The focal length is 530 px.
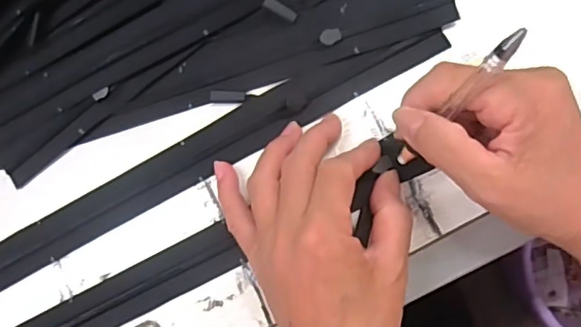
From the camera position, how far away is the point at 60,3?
0.353m

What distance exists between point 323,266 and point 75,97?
0.207m

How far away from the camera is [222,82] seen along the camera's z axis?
0.353 m

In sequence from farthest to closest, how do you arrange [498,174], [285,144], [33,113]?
1. [33,113]
2. [285,144]
3. [498,174]

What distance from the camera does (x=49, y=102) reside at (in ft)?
1.171

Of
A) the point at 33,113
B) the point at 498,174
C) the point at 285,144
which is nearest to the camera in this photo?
the point at 498,174

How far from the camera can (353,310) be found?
27.2 centimetres

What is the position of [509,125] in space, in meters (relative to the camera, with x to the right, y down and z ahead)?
(0.104, -0.018, 0.265)

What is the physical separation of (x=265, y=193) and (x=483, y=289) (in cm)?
81.6

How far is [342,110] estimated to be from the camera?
0.343 m

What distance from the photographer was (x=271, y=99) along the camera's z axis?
344mm

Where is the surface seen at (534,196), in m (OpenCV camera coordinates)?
(0.114, 0.015, 0.264)

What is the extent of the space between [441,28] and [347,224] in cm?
14.7

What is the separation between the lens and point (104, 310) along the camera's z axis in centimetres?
34.2

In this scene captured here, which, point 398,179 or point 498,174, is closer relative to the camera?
point 498,174

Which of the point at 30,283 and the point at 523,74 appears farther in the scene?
the point at 30,283

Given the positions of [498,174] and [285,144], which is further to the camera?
[285,144]

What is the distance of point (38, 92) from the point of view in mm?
360

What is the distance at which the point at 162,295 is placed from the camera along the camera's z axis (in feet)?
1.117

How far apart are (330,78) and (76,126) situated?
0.176m

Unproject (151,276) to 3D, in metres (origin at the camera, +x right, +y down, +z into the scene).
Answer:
(-0.091, 0.074, 0.345)

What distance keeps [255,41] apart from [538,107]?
0.177 metres

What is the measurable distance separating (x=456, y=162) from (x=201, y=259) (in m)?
0.168
